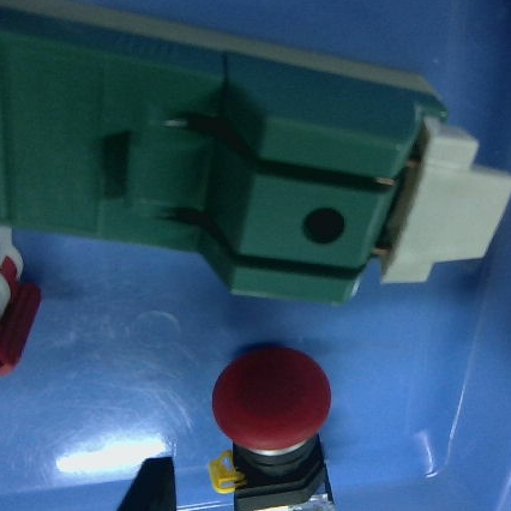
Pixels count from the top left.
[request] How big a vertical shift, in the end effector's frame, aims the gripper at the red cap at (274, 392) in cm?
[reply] Up: 1.6 cm
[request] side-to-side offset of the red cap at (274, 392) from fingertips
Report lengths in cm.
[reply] Left: 2.0 cm
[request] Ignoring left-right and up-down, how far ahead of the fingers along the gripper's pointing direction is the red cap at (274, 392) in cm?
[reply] Approximately 1.6 cm
